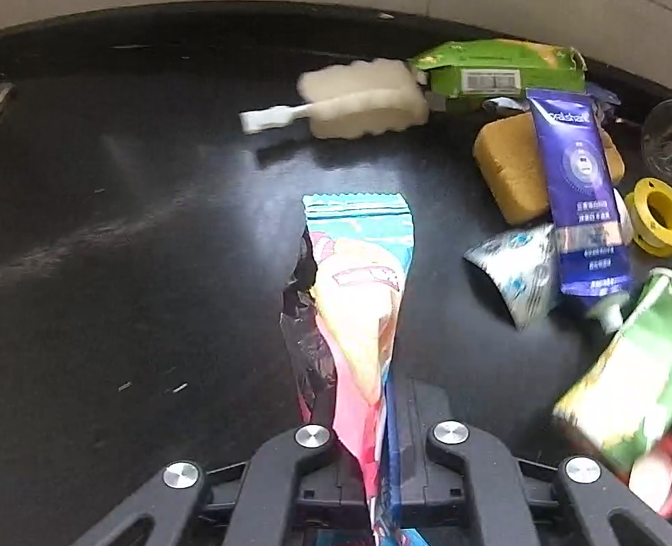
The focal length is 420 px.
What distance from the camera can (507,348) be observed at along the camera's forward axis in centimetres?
21.0

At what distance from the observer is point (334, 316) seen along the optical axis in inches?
3.98

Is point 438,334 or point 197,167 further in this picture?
point 197,167

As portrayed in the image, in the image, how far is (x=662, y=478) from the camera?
0.17 meters

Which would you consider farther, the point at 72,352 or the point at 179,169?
the point at 179,169

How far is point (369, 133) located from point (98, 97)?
0.808 ft

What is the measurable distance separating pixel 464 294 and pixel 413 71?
149mm

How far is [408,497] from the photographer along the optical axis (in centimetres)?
7.0

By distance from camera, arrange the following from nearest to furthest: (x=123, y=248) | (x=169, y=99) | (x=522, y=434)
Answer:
(x=522, y=434) → (x=123, y=248) → (x=169, y=99)

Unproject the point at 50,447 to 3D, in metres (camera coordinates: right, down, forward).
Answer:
(-0.169, 0.104, 0.188)

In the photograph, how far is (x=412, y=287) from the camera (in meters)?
0.23

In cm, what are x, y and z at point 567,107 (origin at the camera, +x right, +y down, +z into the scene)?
(14.1, -10.1, 21.4)

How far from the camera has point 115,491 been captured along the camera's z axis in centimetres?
18.0

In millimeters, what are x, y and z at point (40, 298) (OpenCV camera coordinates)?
(-197, 19, 227)

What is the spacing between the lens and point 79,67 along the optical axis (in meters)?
0.33

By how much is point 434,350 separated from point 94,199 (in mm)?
244

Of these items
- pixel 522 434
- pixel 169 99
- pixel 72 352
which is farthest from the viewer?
pixel 169 99

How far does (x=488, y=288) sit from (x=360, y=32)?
0.22m

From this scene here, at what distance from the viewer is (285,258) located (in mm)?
236

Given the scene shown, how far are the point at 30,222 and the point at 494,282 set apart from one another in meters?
0.32

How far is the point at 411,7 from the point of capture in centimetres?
27.2

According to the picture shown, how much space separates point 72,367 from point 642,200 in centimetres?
38.2
